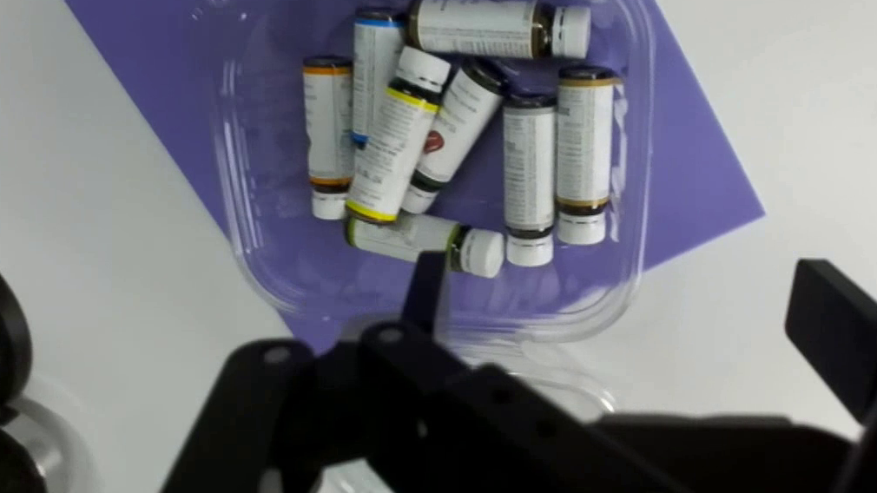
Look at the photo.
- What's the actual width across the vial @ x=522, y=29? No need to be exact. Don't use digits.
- Twenty-three millimetres.
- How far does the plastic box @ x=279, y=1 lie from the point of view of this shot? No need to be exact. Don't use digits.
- Three hundred sixteen millimetres.
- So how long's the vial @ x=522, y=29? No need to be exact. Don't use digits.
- Seventy-nine millimetres.
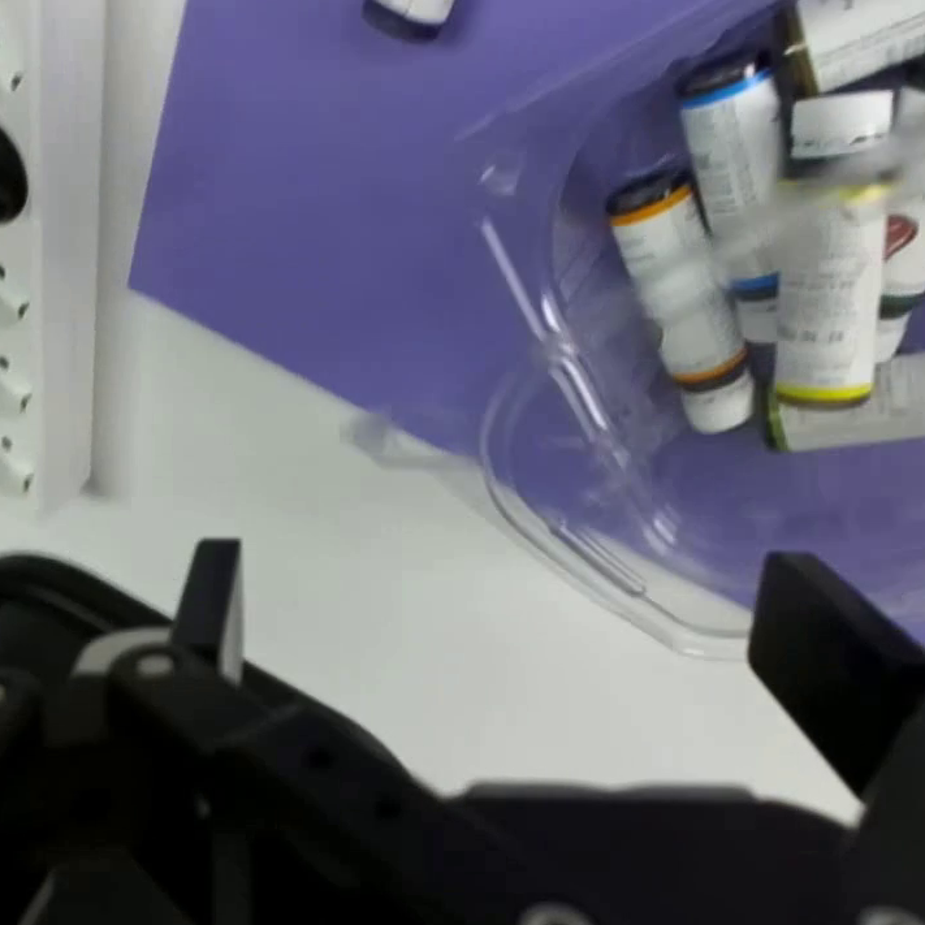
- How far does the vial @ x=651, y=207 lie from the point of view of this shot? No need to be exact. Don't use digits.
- Two hundred seventy-six millimetres.
